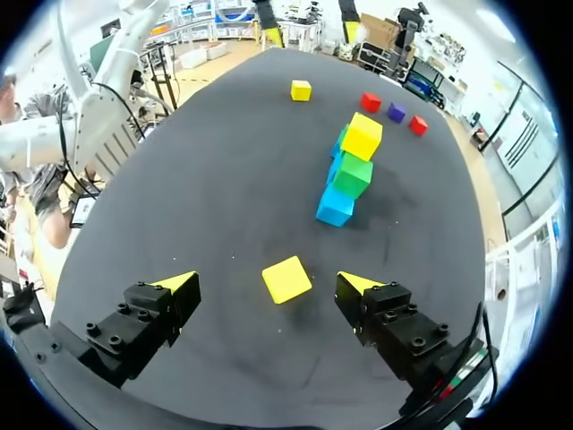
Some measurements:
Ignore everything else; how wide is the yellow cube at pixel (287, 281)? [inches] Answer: ~1.2 inches
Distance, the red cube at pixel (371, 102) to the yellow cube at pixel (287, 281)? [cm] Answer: ~36.3 centimetres
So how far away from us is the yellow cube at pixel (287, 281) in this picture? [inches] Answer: ~5.4 inches
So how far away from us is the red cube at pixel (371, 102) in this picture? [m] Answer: ~0.300 metres
